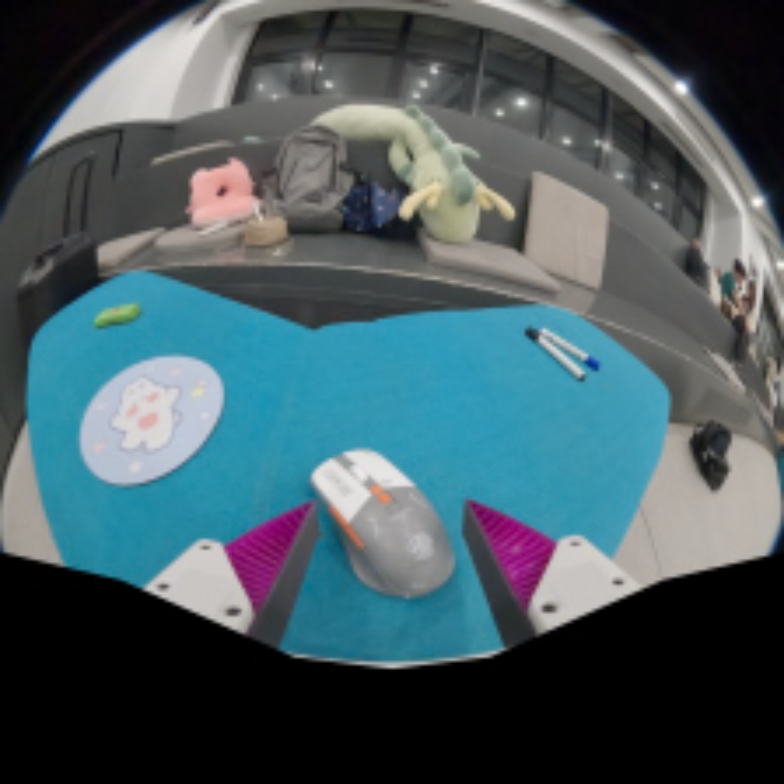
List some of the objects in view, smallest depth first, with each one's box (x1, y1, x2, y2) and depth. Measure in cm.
gray computer mouse: [312, 448, 455, 598], 17.1 cm
gray cushion: [154, 220, 245, 256], 73.0 cm
beige pouch: [245, 217, 287, 248], 78.6 cm
green dragon plush toy: [312, 105, 514, 245], 80.9 cm
gray backpack: [262, 126, 354, 231], 86.9 cm
gray cushion: [416, 228, 560, 294], 88.4 cm
pink cushion: [186, 158, 259, 228], 89.0 cm
dark blue bag: [343, 175, 406, 234], 96.6 cm
gray cushion: [525, 172, 609, 290], 108.0 cm

